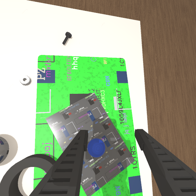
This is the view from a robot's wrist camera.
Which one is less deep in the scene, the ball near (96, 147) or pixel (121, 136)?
The ball near (96, 147), it seems.
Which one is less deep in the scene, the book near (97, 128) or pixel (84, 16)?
The book near (97, 128), it seems.
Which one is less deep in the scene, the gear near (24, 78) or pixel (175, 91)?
The gear near (24, 78), it seems.
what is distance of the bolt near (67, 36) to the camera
About 40.7cm.
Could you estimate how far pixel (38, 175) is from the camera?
Roughly 31.5cm.
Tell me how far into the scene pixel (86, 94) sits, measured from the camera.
38.5cm, roughly.
